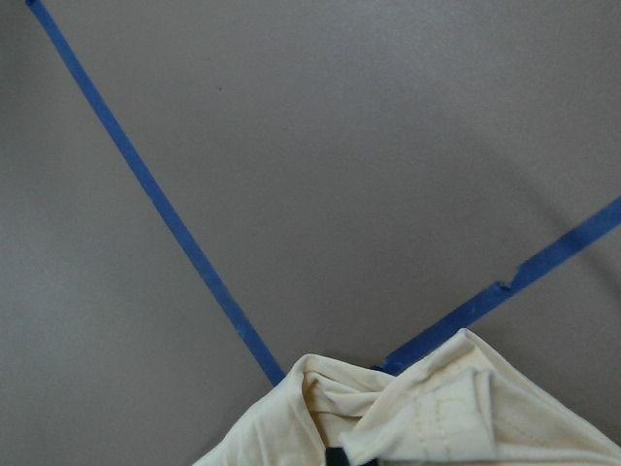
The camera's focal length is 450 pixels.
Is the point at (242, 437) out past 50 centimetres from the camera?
Nope
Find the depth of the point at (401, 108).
23.6 centimetres
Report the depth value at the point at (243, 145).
26.6 centimetres
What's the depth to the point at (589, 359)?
20.4 centimetres
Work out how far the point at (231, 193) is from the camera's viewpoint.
26.7 centimetres
